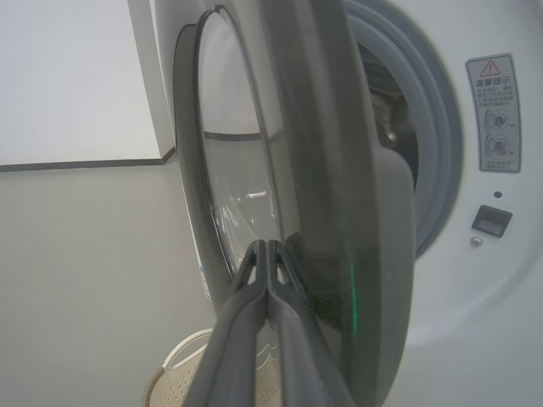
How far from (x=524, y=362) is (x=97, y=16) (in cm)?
192.9

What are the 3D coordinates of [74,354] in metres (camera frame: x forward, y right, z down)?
(0.630, -0.493, 0.377)

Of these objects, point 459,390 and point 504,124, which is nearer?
point 504,124

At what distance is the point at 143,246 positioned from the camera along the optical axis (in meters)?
1.042

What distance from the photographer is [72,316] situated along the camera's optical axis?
0.740m

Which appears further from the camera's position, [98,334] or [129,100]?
[129,100]

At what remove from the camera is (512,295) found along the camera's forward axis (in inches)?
9.17

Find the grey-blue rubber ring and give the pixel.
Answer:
[440,141]

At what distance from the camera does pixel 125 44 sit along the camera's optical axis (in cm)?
147.1

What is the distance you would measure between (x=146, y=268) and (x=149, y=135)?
1031 millimetres

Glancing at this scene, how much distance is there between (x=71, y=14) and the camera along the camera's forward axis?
4.306 ft

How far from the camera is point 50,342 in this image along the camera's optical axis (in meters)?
0.659

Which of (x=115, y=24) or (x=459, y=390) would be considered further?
(x=115, y=24)

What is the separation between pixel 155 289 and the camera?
834 millimetres

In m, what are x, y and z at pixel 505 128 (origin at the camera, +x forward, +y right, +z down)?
(0.209, 0.170, -0.055)

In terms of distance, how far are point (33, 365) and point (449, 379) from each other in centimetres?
86.0

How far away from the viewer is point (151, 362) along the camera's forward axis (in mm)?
610

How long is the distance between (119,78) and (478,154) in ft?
5.796
